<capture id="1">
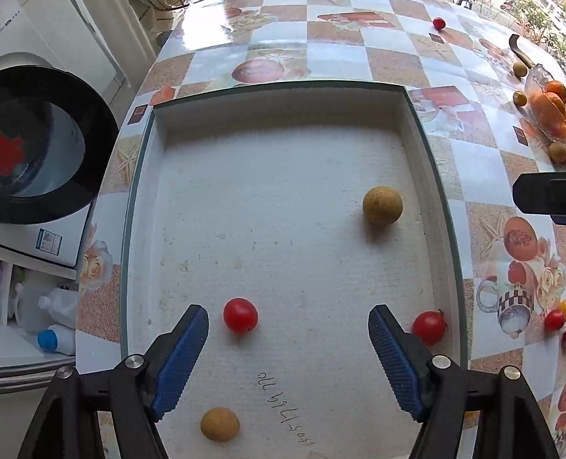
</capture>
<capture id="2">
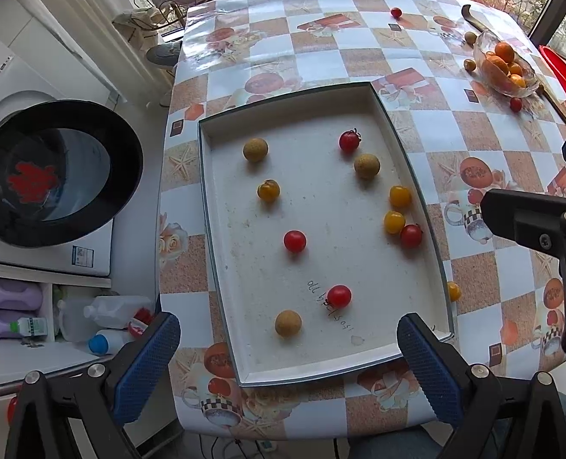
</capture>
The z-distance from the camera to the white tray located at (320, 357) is twenty-four centimetres.
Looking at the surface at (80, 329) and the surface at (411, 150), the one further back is the surface at (80, 329).
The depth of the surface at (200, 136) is twenty-eight centimetres.
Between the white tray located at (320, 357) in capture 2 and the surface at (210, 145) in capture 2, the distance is twenty-seven centimetres.
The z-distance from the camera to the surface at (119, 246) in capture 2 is ninety-four centimetres.
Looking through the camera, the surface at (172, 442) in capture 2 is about seventy-two centimetres away.
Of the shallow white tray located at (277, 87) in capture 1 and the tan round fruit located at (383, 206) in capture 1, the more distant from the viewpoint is the shallow white tray.
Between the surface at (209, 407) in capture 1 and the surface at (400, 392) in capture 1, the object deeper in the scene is the surface at (209, 407) in capture 1.
